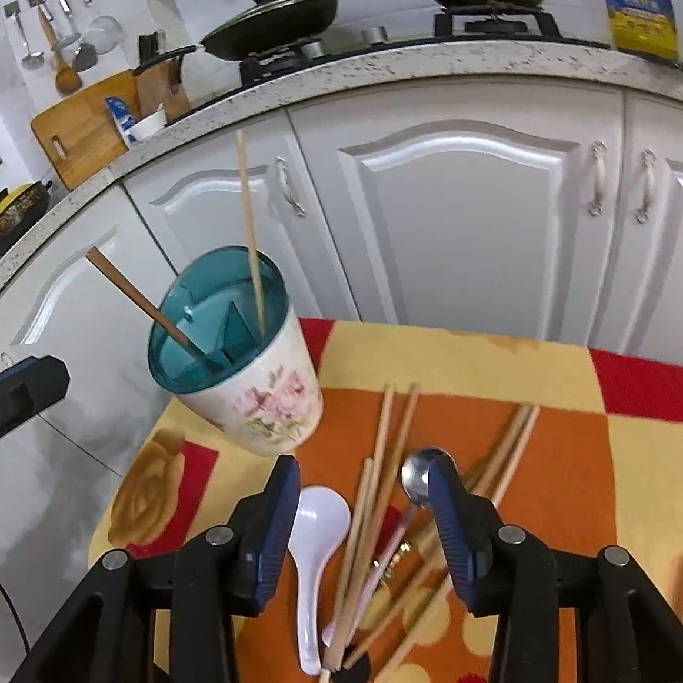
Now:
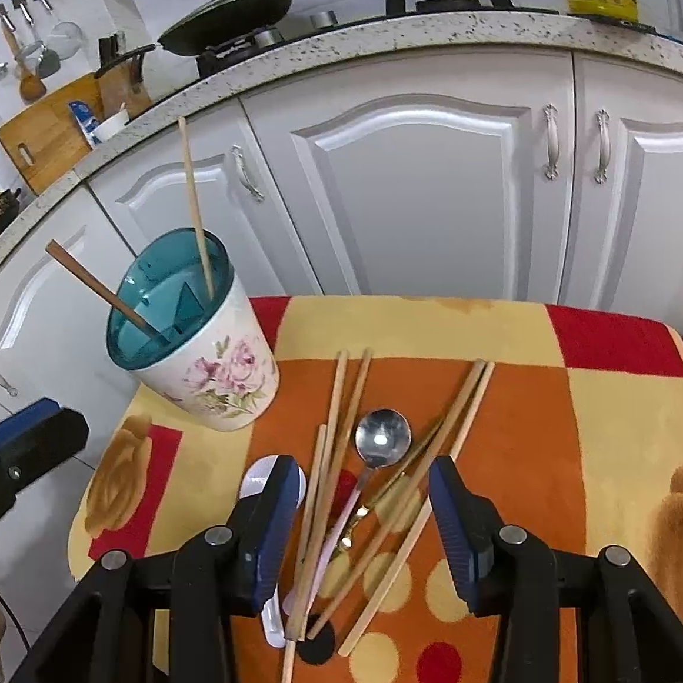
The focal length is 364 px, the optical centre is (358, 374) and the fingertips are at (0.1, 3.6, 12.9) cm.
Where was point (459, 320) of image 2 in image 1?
[506, 359]
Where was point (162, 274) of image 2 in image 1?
[207, 291]
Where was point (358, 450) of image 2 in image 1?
[405, 488]
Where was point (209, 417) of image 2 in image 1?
[251, 443]
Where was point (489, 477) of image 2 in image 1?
[530, 522]
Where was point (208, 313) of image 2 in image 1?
[262, 343]
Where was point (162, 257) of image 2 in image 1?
[208, 274]
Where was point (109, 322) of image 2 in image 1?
[151, 337]
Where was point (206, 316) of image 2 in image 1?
[260, 346]
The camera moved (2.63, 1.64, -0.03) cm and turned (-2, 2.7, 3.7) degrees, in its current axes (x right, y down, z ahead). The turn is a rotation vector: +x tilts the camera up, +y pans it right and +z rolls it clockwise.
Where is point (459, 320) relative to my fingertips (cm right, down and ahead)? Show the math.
In image 1: (506, 359)
Lens distortion: too large to triangulate
Depth ≈ 31.0 cm
Right of the camera ≈ 8.9 cm
Down from the camera ≈ -4.8 cm
From the fingertips = (right, down, depth) − fingertips = (8.9, -4.8, 31.0) − (0.1, 3.6, 12.9) = (8.8, -8.4, 18.1) cm
Between the fingers? no
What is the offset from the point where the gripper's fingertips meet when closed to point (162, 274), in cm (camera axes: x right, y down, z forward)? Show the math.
In image 1: (207, 291)
Lens distortion: too large to triangulate
Depth ≈ 27.8 cm
Right of the camera ≈ -17.3 cm
Down from the camera ≈ -8.8 cm
From the fingertips = (right, down, depth) − fingertips = (-17.3, -8.8, 27.8) − (0.1, 3.6, 12.9) = (-17.4, -12.4, 14.9) cm
Between the fingers? no
